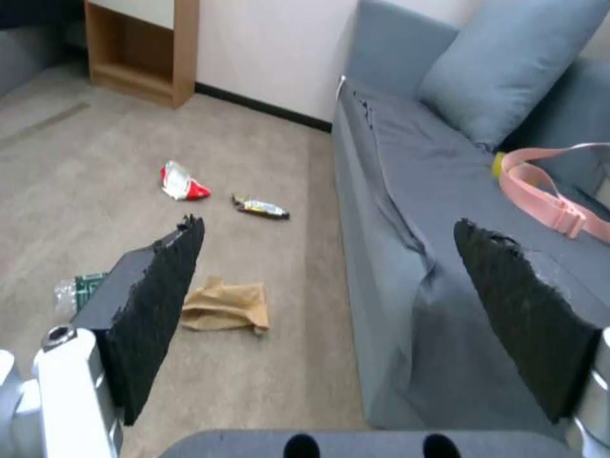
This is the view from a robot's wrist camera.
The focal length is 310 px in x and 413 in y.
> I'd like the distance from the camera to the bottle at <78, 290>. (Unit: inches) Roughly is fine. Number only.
23
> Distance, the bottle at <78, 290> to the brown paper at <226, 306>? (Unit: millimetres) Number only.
273
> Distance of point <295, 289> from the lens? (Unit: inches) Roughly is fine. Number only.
33
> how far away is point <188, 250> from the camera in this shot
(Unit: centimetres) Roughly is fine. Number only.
10
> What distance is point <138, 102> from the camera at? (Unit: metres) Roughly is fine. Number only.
1.45
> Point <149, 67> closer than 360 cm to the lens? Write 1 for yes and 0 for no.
1
